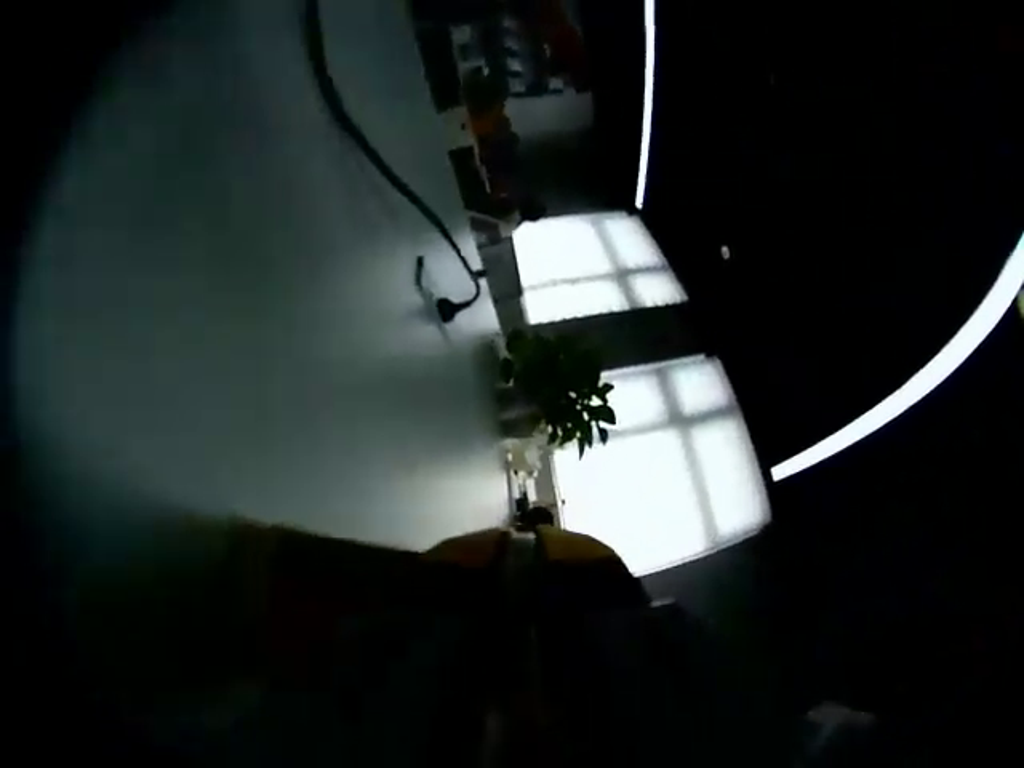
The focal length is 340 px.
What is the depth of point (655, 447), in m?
2.66
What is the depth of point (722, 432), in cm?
262.4
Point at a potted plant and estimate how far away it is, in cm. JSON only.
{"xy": [549, 372], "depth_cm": 105.3}
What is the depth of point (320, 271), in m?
0.16
